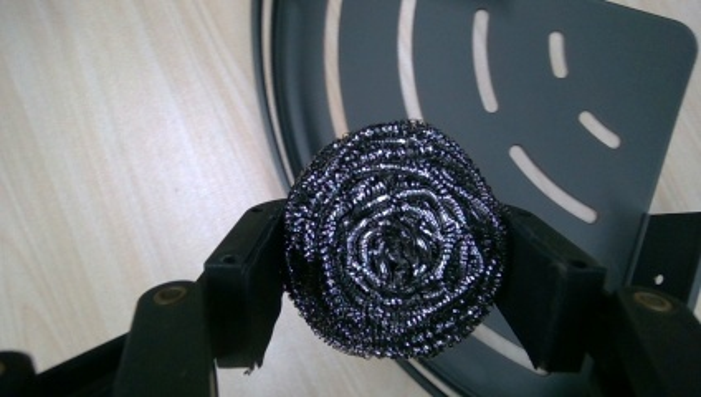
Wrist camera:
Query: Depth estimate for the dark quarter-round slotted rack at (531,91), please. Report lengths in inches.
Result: 7.5in
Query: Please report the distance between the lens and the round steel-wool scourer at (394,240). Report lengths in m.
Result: 0.071m
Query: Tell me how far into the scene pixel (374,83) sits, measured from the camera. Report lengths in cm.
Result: 19.4cm
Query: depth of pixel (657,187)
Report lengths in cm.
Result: 18.4cm
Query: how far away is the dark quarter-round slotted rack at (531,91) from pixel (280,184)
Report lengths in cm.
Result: 14.2cm
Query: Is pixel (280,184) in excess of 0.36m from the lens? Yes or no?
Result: no
